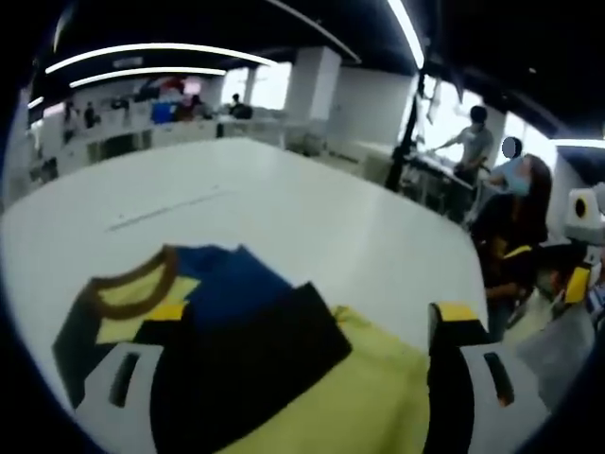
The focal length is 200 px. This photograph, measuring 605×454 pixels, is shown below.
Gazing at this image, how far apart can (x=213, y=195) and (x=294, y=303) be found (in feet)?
1.00

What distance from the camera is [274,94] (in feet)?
15.68

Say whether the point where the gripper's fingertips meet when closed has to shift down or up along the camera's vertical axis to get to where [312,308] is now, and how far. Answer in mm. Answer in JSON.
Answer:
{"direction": "down", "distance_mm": 37}

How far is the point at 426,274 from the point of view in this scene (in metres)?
0.29

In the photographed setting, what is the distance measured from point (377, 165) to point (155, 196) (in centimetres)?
218.3

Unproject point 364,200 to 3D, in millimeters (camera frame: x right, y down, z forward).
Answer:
(143, -54, 522)

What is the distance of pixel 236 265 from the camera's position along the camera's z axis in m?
0.23

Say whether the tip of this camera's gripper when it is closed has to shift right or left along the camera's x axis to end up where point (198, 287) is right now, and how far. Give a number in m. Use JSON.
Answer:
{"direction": "left", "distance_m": 0.119}

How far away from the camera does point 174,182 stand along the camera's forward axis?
40.4 centimetres

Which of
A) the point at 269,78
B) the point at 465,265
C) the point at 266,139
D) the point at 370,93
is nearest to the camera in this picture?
the point at 465,265

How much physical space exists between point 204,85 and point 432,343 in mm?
8155

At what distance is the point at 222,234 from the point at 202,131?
2198mm

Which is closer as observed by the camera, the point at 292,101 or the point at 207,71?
the point at 292,101

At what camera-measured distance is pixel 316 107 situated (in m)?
3.78

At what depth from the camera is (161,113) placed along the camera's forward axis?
1.48 metres

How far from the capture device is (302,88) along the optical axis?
11.947 feet

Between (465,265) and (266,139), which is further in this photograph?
(266,139)

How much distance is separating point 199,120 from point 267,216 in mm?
2211

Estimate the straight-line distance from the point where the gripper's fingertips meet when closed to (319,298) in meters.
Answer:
0.08

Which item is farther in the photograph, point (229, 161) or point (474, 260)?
point (229, 161)

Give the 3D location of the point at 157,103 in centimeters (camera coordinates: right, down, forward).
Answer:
(-164.1, -125.7, 139.5)

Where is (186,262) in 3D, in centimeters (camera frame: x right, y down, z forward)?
(-15.0, 5.0, 20.7)

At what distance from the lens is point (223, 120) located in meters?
2.09

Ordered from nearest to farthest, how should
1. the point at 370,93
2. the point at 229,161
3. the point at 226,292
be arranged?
the point at 226,292, the point at 229,161, the point at 370,93

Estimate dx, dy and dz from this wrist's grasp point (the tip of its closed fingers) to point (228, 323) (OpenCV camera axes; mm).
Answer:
(-74, 44, 34)

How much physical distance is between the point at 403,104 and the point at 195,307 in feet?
16.70

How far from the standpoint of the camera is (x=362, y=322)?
0.20m
